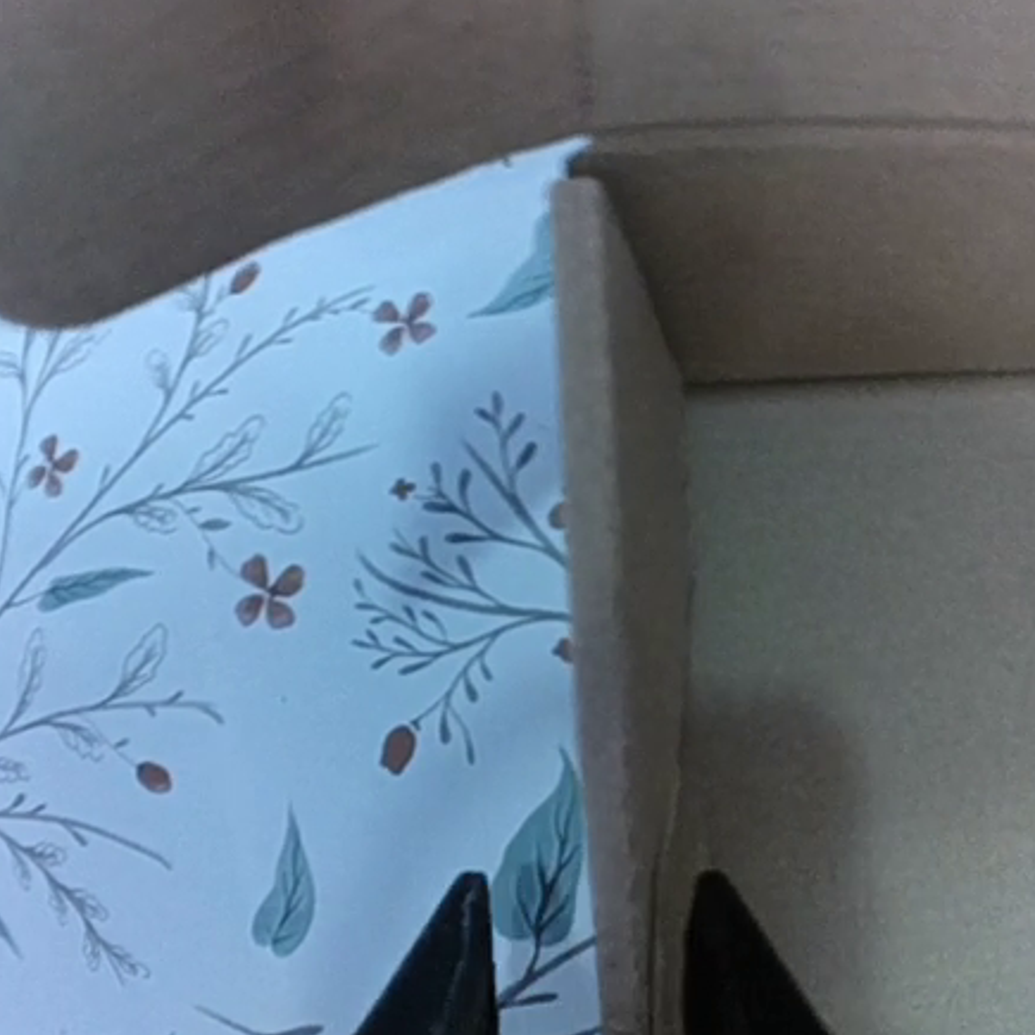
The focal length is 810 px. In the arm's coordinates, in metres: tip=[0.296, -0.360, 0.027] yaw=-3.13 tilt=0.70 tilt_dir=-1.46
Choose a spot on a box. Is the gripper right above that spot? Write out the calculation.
Box: pixel (964, 419)
Going straight down, the gripper lands at: (592, 912)
Gap right in the picture ≈ 0.061 m
Gap up in the picture ≈ 0.071 m
Picture right, in the arm's axes = (cos(yaw), sin(yaw)) = (cos(-3.13), sin(-3.13)) = (-1.000, -0.012)
Picture up, in the arm's axes = (-sin(yaw), cos(yaw)) = (0.012, -1.000)
Move = gap right × picture right + gap up × picture up = 0.061 × (-1.000, -0.012) + 0.071 × (0.012, -1.000) = (-0.060, -0.072) m
Target = tip + move = (0.296, -0.360) + (-0.060, -0.072) = (0.236, -0.432) m
Distance to move = √((-0.060)² + (-0.072)²) = 0.094 m
Lined up (within 0.02 m)? 0.094 ≥ 0.02, so no
